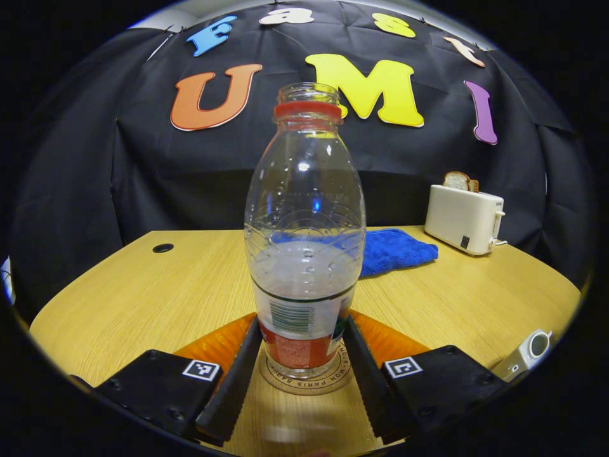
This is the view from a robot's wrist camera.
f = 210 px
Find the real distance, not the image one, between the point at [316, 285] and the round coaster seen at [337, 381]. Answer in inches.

The 3D distance between the point at [316, 285] and the round coaster seen at [337, 381] comes to 4.8 in.

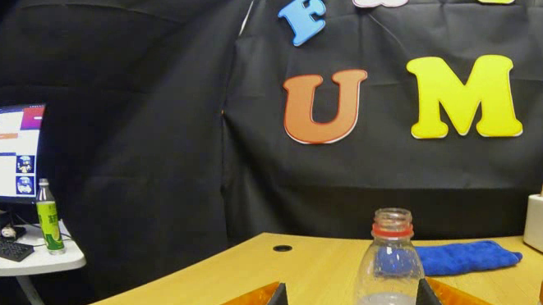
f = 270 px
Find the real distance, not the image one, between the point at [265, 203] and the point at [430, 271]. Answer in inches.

The 3D distance between the point at [265, 203] and the point at [430, 271] comes to 24.1 in.

